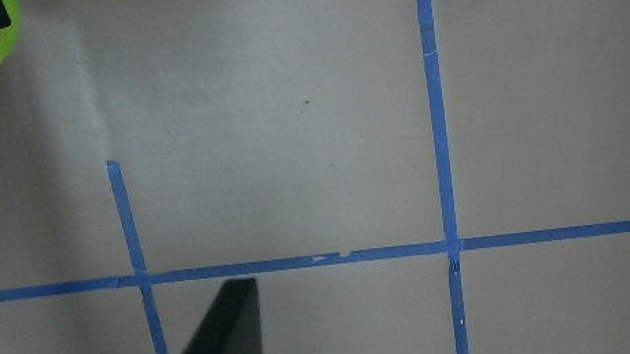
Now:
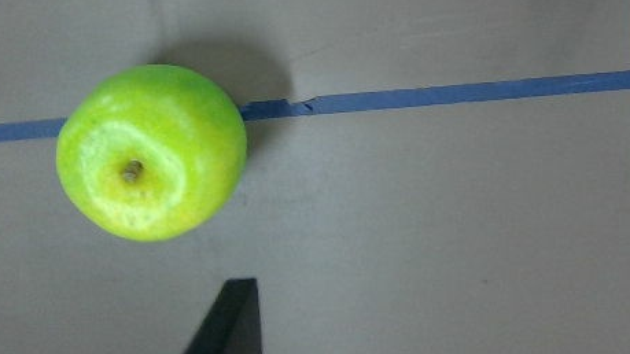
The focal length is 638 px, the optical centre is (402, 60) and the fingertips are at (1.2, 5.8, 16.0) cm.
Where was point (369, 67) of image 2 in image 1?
out of view
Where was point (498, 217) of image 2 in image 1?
[312, 50]
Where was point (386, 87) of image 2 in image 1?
out of view
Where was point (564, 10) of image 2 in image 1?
out of view
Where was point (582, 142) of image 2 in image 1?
out of view
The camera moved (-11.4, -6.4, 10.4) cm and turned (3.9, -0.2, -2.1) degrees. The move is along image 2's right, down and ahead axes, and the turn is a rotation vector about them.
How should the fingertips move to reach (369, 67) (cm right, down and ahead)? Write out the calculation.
In image 1: out of view, so can't triangulate
Depth by eye ~ 33.3 cm
Right of the camera = (x - centre x) * depth / focal length = (369 - 402) * 33.3 / 638 = -1.7 cm
Down from the camera = (y - centre y) * depth / focal length = (67 - 60) * 33.3 / 638 = 0.4 cm
Offset = (right, down, depth) - fingertips = (-1.7, 0.4, 33.3) - (1.2, 5.8, 16.0) = (-2.9, -5.4, 17.3) cm
Is that point where the fingertips would close? no
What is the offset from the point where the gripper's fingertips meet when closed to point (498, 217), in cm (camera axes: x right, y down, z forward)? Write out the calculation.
In image 1: (312, 50)
Lens distortion: small
Without the rotation = (312, 50) rotated by (-3.9, 0.2, 2.1) degrees = (314, 90)
Disparity in x = 314 - 498 = -184 px
Pixels from centre = 314 - 402 = -88 px
Depth = (focal length * move right - pixels from centre * move ahead) / disparity = (638 * (-11.4) - (-88) * 10.4) / (-184) = (-7273.2 - (-915.2)) / (-184) = -6358 / (-184) = 34.6 cm
Right of the camera = (x - centre x) * depth / focal length = (498 - 402) * 34.6 / 638 = 5.2 cm
Down from the camera = (y - centre y) * depth / focal length = (217 - 60) * 34.6 / 638 = 8.5 cm
Offset = (right, down, depth) - fingertips = (5.2, 8.5, 34.6) - (1.2, 5.8, 16.0) = (4.0, 2.7, 18.6) cm
Is that point where the fingertips would close? no
